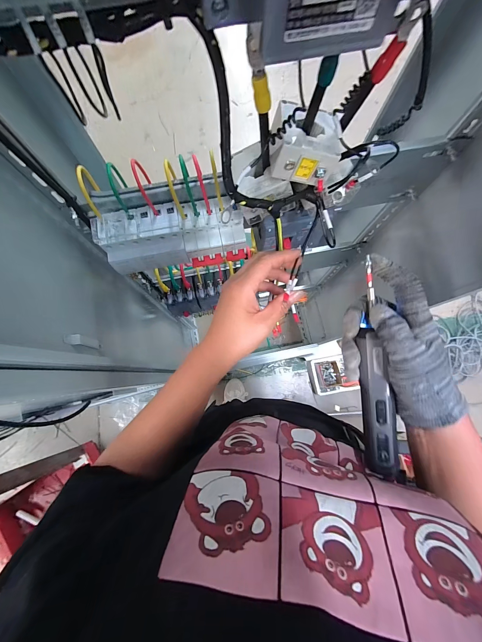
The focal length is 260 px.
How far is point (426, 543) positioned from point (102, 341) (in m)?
0.440

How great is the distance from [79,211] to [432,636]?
0.489 m

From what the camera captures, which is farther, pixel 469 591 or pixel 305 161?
pixel 305 161

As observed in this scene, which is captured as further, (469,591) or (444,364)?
(444,364)

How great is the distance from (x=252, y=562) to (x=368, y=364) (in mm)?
190

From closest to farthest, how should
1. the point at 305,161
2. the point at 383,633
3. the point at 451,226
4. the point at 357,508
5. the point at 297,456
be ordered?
the point at 383,633
the point at 357,508
the point at 297,456
the point at 305,161
the point at 451,226

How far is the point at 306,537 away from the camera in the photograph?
163mm

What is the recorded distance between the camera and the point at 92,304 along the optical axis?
42.1 centimetres

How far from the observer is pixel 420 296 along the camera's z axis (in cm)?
24.4

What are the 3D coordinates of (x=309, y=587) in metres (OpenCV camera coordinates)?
(0.037, 0.143, 0.142)

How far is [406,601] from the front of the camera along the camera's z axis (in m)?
0.145

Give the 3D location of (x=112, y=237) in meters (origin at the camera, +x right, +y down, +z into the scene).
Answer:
(-0.172, -0.113, 0.356)

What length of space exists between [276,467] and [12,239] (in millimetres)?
392

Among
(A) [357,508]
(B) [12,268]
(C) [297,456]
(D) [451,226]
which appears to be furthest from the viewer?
(D) [451,226]

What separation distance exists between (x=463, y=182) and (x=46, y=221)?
60.9 cm

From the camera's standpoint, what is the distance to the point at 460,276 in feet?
1.400

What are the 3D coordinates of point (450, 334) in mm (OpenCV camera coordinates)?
(1033, 69, 1304)

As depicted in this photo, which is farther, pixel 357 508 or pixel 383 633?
pixel 357 508

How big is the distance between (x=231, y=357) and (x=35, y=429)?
1369mm

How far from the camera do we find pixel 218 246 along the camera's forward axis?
0.387 metres

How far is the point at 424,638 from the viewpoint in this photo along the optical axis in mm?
133

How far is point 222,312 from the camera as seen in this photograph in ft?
0.932

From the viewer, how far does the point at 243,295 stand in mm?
273
